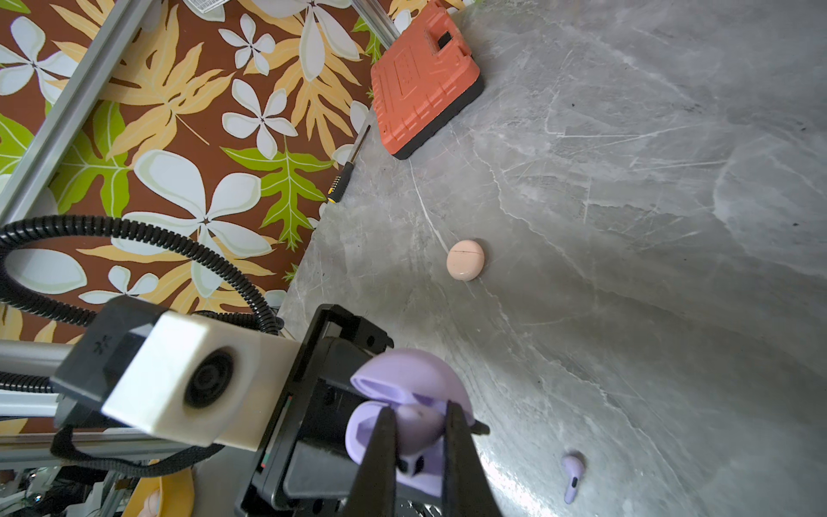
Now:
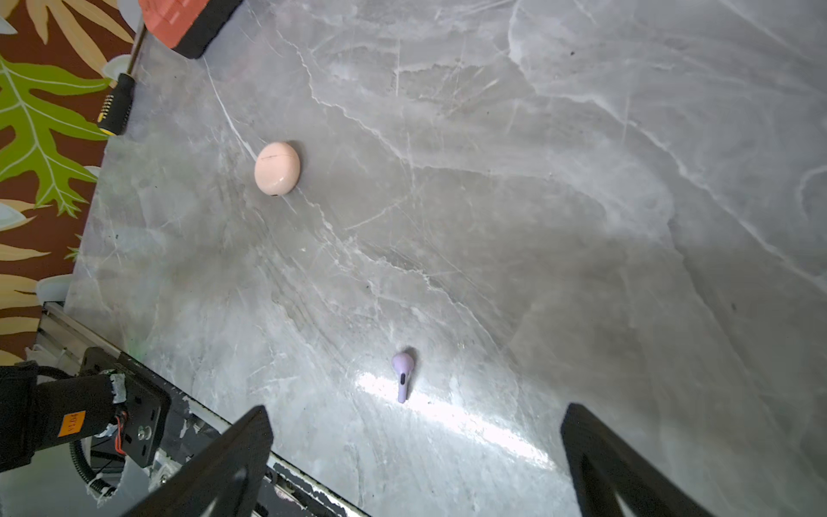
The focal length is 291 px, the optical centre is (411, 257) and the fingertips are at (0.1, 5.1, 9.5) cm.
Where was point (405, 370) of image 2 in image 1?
[577, 475]
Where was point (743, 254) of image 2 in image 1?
out of view
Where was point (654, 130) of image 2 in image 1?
out of view
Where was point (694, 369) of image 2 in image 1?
out of view
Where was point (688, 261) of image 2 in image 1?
out of view
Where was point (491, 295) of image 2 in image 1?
[679, 434]
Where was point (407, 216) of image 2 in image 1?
[586, 330]
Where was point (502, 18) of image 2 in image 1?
[706, 177]
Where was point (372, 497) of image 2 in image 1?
out of view
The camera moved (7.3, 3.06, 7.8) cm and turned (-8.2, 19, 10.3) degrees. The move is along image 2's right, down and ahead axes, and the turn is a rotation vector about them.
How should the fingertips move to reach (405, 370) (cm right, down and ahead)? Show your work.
In image 1: (577, 475)
Lens distortion: small
Corrected for the turn = (577, 475) rotated by (8.2, -19, -10.3) degrees = (483, 376)
Parallax in x = 483 - 405 = 78 px
Pixels from centre = 483 - 411 = 72 px
Depth = (focal length * move right - pixels from centre * move ahead) / parallax = (291 * 7.3 - 72 * 7.8) / 78 = (2124.3 - 561.6) / 78 = 1562.7 / 78 = 20.0 cm
Right of the camera ≈ -0.4 cm
Down from the camera ≈ 7.2 cm
From the fingertips = (right, down, depth) - fingertips = (-0.4, 7.2, 20.0) - (0.1, 5.1, 9.5) = (-0.5, 2.1, 10.5) cm
Is that point where the fingertips would close? no
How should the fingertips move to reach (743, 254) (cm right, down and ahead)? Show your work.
In image 1: out of view, so can't triangulate
Estimated depth ≈ 14.8 cm
Right of the camera = (x - centre x) * depth / focal length = (743 - 411) * 14.8 / 291 = 16.9 cm
Down from the camera = (y - centre y) * depth / focal length = (254 - 257) * 14.8 / 291 = -0.2 cm
From the fingertips = (right, down, depth) - fingertips = (16.9, -0.2, 14.8) - (0.1, 5.1, 9.5) = (16.8, -5.3, 5.3) cm
Is that point where the fingertips would close? no
